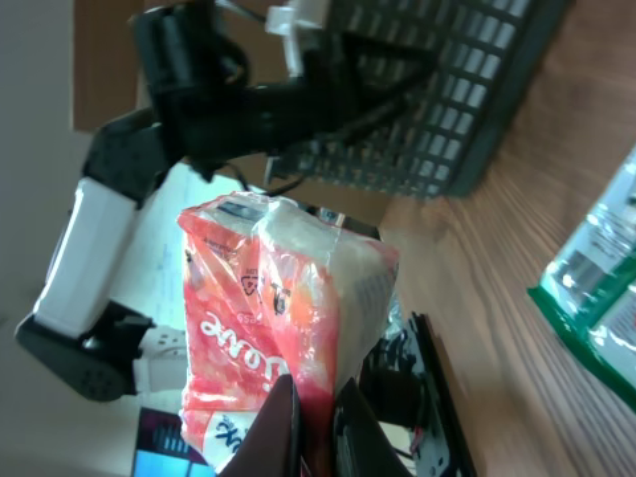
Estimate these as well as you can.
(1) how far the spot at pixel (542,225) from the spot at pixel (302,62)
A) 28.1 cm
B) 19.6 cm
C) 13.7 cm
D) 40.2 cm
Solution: A)
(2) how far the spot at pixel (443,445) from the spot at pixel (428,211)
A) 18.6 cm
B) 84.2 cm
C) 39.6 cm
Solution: C)
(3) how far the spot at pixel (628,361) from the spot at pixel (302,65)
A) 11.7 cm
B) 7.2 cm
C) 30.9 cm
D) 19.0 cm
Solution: C)
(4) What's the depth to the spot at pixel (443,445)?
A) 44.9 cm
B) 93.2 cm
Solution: A)
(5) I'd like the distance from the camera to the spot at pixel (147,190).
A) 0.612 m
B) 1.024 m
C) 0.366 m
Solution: C)
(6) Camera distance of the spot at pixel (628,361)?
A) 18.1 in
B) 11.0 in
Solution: B)
